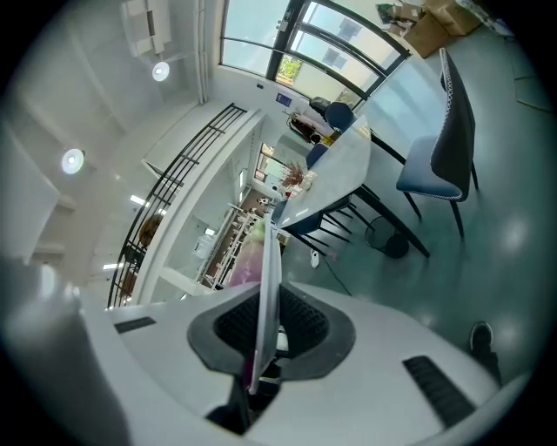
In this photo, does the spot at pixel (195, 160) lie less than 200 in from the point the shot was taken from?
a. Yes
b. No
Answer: a
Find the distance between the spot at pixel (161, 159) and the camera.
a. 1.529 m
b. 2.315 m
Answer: b
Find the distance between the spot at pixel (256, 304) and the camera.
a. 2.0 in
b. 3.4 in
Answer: b
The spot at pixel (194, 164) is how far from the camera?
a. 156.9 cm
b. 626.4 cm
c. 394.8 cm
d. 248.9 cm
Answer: d
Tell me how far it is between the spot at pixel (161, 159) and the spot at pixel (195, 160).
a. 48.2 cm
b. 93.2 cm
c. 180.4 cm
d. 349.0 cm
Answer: b
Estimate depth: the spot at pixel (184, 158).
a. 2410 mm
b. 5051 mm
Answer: a
